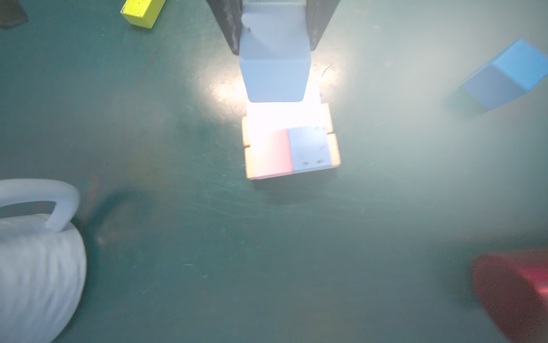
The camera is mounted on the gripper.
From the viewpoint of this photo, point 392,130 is 166 mm away.
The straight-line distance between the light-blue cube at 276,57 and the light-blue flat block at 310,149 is 75 mm.
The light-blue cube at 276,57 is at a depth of 78 mm.
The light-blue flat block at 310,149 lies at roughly 141 mm from the camera.
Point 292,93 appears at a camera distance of 95 mm.
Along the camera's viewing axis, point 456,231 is 144 mm out.
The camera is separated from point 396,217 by 151 mm.
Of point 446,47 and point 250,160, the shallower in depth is point 250,160.
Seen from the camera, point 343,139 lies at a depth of 169 mm.
